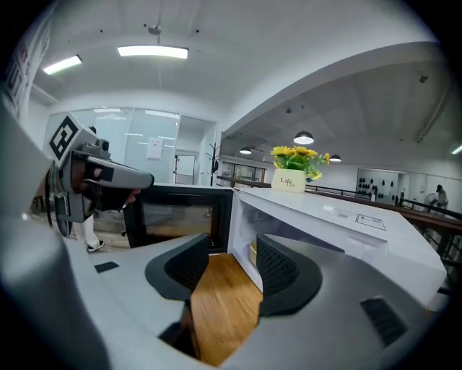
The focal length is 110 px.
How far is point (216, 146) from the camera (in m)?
2.548
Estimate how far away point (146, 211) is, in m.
0.272
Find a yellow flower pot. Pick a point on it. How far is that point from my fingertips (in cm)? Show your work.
Where the fingertips would meet: at (225, 235), depth ≈ 10.7 cm
Yellow flower pot: at (287, 180), depth ≈ 34.0 cm
Ahead = object depth - fingertip depth = 34.0 - 10.7 = 23.3 cm
Right of the fingertips ≈ 19.2 cm
Down from the fingertips ≈ -6.4 cm
Total distance = sqrt(ahead^2 + right^2 + down^2) = sqrt(23.3^2 + 19.2^2 + (-6.4)^2) = 30.9 cm
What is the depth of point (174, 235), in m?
0.314
